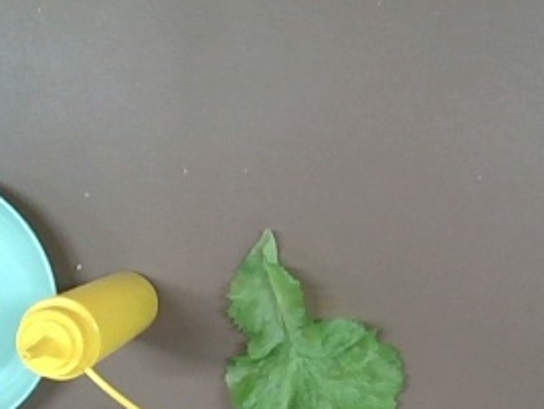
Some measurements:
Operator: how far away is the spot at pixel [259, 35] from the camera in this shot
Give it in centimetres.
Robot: 56 cm
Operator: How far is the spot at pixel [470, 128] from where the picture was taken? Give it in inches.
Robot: 22 in
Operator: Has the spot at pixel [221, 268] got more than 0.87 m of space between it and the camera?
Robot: No
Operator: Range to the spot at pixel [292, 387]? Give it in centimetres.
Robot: 56 cm
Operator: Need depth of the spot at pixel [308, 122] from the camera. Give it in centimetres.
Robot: 56 cm
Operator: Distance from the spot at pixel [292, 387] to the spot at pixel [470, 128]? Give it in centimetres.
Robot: 22 cm
